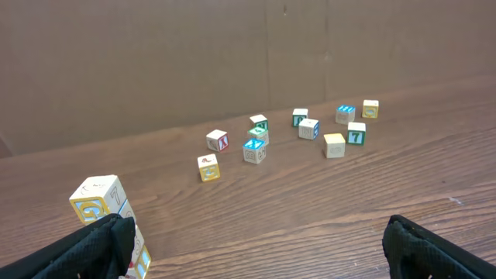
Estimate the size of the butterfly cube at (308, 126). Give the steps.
Actual size ≈ 4.0 cm
Edge pixels: (308, 118), (308, 139)
Apparent size = 139 − 118 = 21 px
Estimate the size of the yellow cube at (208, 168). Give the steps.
Actual size ≈ 3.9 cm
Edge pixels: (205, 156), (211, 179)
Apparent size = √((211 − 205)² + (179 − 156)²) = 24 px
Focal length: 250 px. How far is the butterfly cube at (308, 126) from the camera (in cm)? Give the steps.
Depth = focal length × actual size / apparent size = 250 × 4.0 / 21 = 47.6 cm
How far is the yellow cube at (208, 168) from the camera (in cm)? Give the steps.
Depth = focal length × actual size / apparent size = 250 × 3.9 / 24 = 40.6 cm
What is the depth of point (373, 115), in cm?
54.7
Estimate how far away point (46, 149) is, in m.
0.585
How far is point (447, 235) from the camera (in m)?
0.279
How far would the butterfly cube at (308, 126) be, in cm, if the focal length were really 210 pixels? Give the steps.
Depth = focal length × actual size / apparent size = 210 × 4.0 / 21 = 40.0 cm
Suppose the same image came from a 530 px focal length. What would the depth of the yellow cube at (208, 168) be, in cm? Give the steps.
Depth = focal length × actual size / apparent size = 530 × 3.9 / 24 = 86.1 cm
